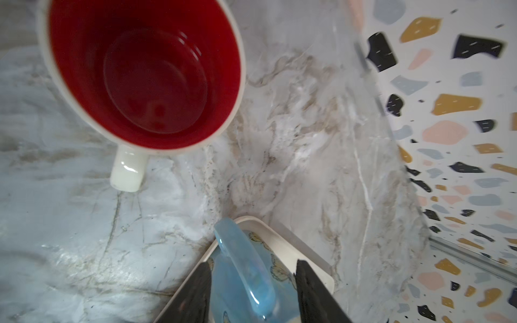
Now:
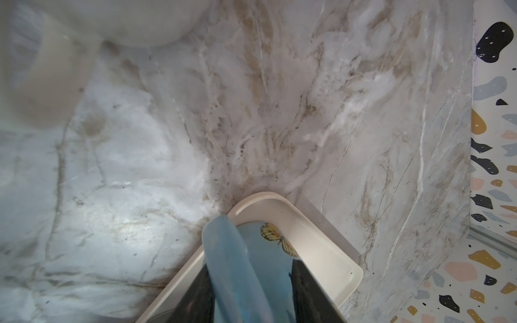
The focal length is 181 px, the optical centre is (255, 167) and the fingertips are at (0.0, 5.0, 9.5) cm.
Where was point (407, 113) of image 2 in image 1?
[343, 154]
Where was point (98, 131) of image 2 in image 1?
[141, 184]
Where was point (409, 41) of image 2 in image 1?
[332, 113]
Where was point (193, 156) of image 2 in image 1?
[196, 195]
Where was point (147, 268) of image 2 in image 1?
[162, 278]
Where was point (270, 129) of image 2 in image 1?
[246, 173]
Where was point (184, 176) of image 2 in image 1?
[191, 208]
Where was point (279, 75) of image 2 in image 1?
[249, 141]
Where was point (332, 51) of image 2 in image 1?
[281, 125]
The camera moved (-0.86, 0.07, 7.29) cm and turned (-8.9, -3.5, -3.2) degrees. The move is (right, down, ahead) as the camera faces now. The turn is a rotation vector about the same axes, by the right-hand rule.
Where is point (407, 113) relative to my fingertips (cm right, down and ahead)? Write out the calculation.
In image 1: (343, 154)
Lens distortion: small
Without the rotation = (343, 154) rotated by (8.9, 3.5, 3.2) degrees = (361, 130)
Shift in x = 361 − 407 = -46 px
Pixels from centre = 361 − 255 = 106 px
Depth = (focal length × move right − pixels from centre × move ahead) / shift = (181 × (-0.86) − 106 × 7.29) / (-46) = (-155.66 − 772.74) / (-46) = -928.4 / (-46) = 20.2 cm
Right of the camera ≈ 17.0 cm
Down from the camera ≈ -5.7 cm
Offset = (right, down, depth) − fingertips = (17.0, -5.7, 20.2) − (0.0, 5.0, 9.5) = (17.0, -10.7, 10.7) cm
Between the fingers? no
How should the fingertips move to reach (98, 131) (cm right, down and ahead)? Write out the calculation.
In image 1: (141, 184)
Lens distortion: small
Without the rotation = (141, 184) rotated by (8.9, 3.5, 3.2) degrees = (156, 150)
Shift in x = 156 − 98 = 58 px
Pixels from centre = 156 − 255 = -99 px
Depth = (focal length × move right − pixels from centre × move ahead) / shift = (181 × (-0.86) − (-99) × 7.29) / 58 = (-155.66 − (-721.71)) / 58 = 566.05 / 58 = 9.8 cm
Right of the camera = (x − centre x) × depth / focal length = (98 − 255) × 9.8 / 181 = -8.5 cm
Down from the camera = (y − centre y) × depth / focal length = (131 − 167) × 9.8 / 181 = -1.9 cm
Offset = (right, down, depth) − fingertips = (-8.5, -1.9, 9.8) − (0.0, 5.0, 9.5) = (-8.5, -6.9, 0.3) cm
Between the fingers? no
